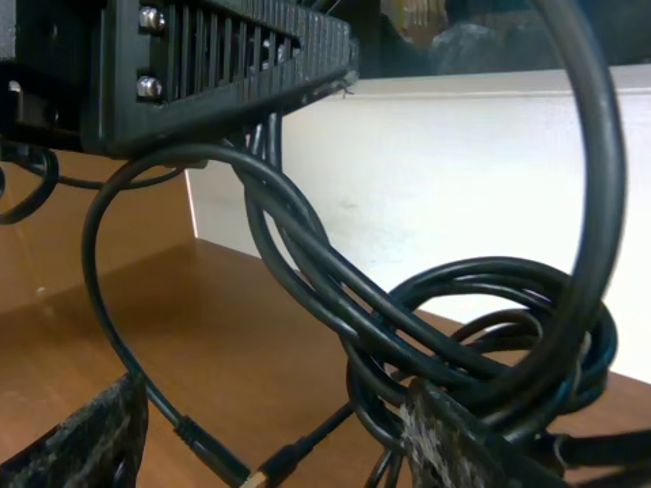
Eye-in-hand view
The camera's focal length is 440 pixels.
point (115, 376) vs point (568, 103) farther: Point (115, 376)
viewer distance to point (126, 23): 12.7 centimeters
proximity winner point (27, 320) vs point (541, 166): Point (541, 166)
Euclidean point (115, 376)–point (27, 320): 30.9 centimeters
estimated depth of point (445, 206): 70.9 centimeters
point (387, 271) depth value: 82.6 centimeters
